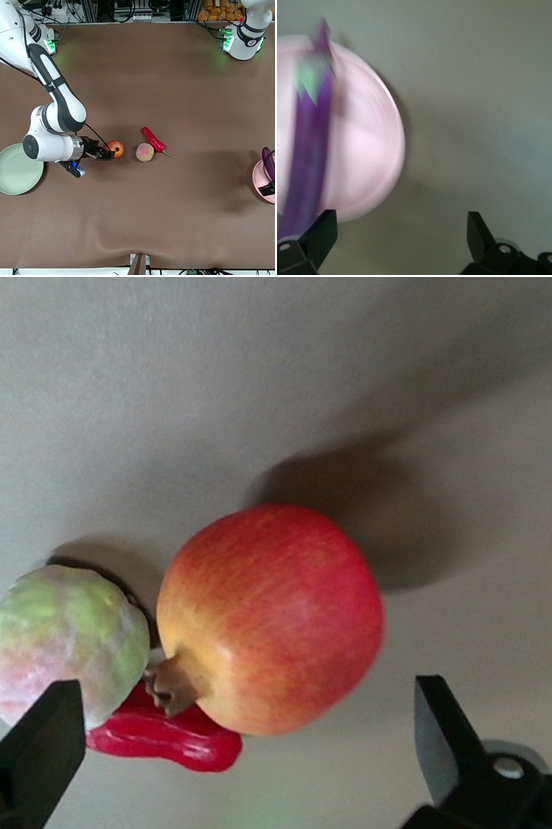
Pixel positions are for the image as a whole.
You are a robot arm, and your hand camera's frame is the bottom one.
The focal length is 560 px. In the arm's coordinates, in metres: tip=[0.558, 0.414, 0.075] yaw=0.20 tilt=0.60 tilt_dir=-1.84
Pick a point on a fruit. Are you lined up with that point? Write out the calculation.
Fruit: pixel (271, 617)
Where the gripper would land if lowered vertically: (256, 670)
Gap right in the picture ≈ 0.001 m
Gap up in the picture ≈ 0.010 m
Picture right, in the arm's axes = (cos(yaw), sin(yaw)) = (cos(0.20), sin(0.20)) = (0.980, 0.199)
Picture up, in the arm's axes = (-sin(yaw), cos(yaw)) = (-0.199, 0.980)
Move = gap right × picture right + gap up × picture up = 0.001 × (0.980, 0.199) + 0.010 × (-0.199, 0.980) = (-0.001, 0.010) m
New position = tip + move = (0.558, 0.414) + (-0.001, 0.010) = (0.557, 0.424) m
Length of the move = √((-0.001)² + 0.010²) = 0.010 m
Lined up (within 0.02 m)? 0.010 < 0.02, so yes
